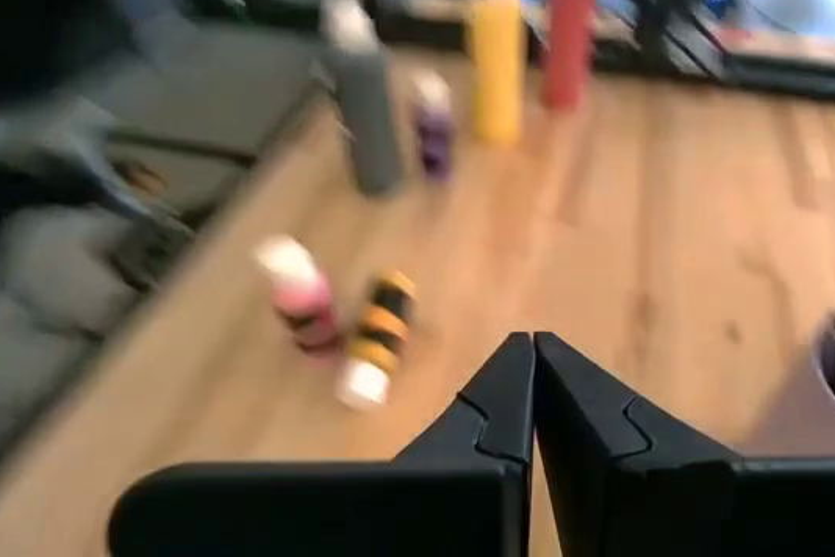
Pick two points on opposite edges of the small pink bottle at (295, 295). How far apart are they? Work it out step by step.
Physical span ~ 3.6 cm
Opposite edges: (275, 303), (327, 283)
Apparent span = sqrt((327 - 275)**2 + (303 - 283)**2) = 56 px
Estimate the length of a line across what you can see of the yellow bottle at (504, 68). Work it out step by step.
Physical span ~ 4.8 cm
Opposite edges: (475, 71), (523, 67)
Apparent span = sqrt((523 - 475)**2 + (71 - 67)**2) = 48 px
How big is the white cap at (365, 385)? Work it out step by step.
Physical span ~ 3.1 cm
Opposite edges: (342, 380), (387, 391)
Apparent span = sqrt((387 - 342)**2 + (391 - 380)**2) = 46 px
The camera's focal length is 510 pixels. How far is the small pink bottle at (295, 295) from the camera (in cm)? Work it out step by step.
Depth = focal length * physical span / apparent span = 510 * 3.6 / 56 = 32.8 cm
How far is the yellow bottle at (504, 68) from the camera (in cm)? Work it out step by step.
Depth = focal length * physical span / apparent span = 510 * 4.8 / 48 = 51.0 cm
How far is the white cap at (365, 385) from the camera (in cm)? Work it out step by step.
Depth = focal length * physical span / apparent span = 510 * 3.1 / 46 = 34.4 cm
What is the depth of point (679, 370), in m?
0.366
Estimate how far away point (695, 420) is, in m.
0.340
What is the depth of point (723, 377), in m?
0.361
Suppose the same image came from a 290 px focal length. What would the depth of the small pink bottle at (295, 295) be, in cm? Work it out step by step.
Depth = focal length * physical span / apparent span = 290 * 3.6 / 56 = 18.6 cm
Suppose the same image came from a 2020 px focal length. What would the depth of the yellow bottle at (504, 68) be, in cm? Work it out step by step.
Depth = focal length * physical span / apparent span = 2020 * 4.8 / 48 = 202.0 cm
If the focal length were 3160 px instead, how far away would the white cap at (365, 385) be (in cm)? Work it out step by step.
Depth = focal length * physical span / apparent span = 3160 * 3.1 / 46 = 213.0 cm
